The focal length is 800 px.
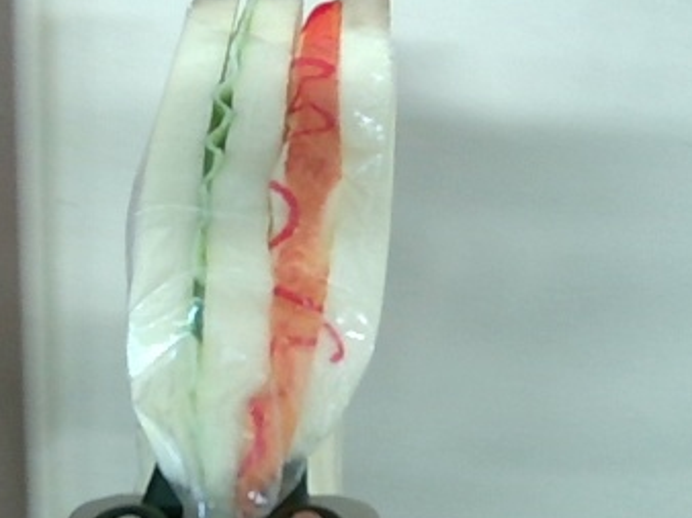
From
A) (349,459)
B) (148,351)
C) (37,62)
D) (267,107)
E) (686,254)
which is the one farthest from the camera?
(349,459)

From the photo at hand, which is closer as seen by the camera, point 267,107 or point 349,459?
point 267,107

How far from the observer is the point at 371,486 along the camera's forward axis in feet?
1.046

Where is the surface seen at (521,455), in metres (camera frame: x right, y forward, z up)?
(0.067, 0.318, -0.076)

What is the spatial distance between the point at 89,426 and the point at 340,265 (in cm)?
20.2

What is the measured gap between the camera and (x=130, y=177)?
0.273 meters

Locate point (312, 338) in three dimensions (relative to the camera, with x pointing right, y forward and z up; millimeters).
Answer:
(-6, 133, -13)

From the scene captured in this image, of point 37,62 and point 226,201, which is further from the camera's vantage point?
point 37,62

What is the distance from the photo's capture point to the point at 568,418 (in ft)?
1.027

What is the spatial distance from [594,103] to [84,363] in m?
0.206

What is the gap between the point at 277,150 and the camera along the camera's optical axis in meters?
0.145

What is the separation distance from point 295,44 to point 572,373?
194mm

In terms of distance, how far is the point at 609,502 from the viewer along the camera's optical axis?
32.7 cm

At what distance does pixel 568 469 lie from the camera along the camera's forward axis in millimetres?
321

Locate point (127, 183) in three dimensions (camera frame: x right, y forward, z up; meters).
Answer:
(-0.077, 0.274, 0.027)

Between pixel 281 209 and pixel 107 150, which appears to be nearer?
pixel 281 209

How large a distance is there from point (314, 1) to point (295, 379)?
0.164 metres

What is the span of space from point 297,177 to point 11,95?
16.5cm

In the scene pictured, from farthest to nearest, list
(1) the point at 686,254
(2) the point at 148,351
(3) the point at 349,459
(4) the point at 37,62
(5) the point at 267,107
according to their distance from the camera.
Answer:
(3) the point at 349,459
(1) the point at 686,254
(4) the point at 37,62
(5) the point at 267,107
(2) the point at 148,351

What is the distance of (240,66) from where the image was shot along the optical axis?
15.7 centimetres

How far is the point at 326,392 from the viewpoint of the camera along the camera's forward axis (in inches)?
5.24

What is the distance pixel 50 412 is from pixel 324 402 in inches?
7.96

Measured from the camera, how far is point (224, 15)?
0.555 feet
